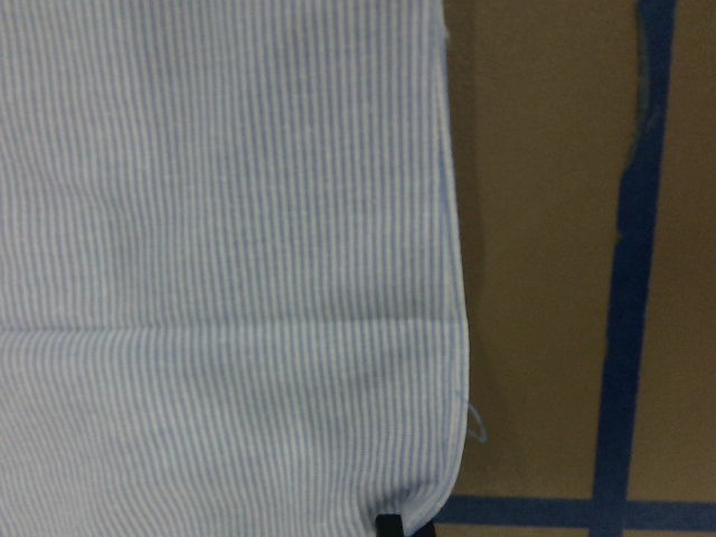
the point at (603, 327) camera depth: 14.4 cm
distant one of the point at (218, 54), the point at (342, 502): The point at (342, 502)
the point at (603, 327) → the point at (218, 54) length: 12.7 cm
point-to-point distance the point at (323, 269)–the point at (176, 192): 4.6 cm
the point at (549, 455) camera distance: 15.3 cm
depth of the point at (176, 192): 14.4 cm
